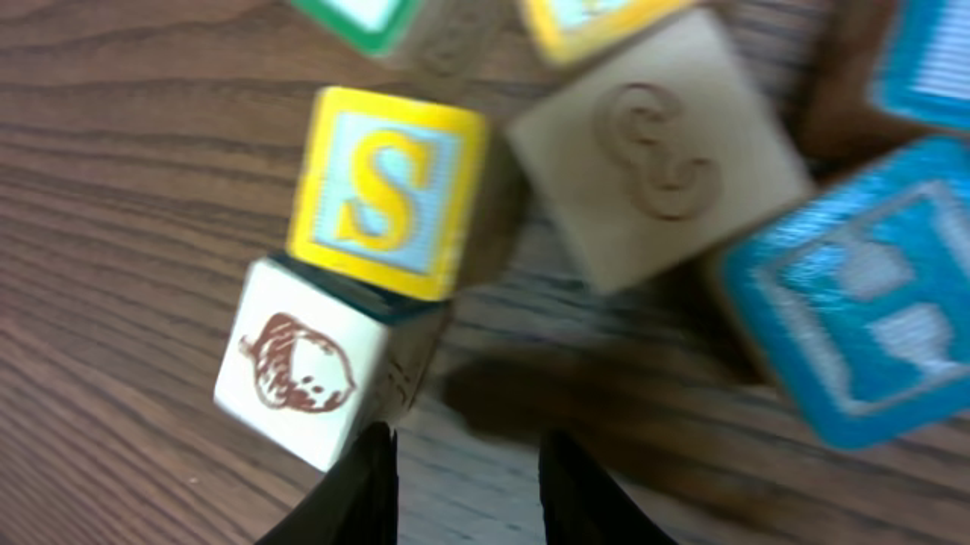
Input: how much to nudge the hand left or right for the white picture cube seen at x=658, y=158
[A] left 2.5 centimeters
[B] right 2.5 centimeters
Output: B
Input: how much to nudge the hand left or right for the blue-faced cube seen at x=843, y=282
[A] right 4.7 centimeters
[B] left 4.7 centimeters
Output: A
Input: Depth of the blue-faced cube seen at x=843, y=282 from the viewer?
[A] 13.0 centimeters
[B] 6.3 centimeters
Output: B
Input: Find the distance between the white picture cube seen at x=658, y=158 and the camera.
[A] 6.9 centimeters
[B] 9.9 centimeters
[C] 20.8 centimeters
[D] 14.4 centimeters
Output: A
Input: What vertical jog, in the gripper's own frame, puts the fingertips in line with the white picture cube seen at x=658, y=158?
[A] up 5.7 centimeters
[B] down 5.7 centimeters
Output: A
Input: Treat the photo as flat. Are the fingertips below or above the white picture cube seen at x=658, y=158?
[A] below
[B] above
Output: A
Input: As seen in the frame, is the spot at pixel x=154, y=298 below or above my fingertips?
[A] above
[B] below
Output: A
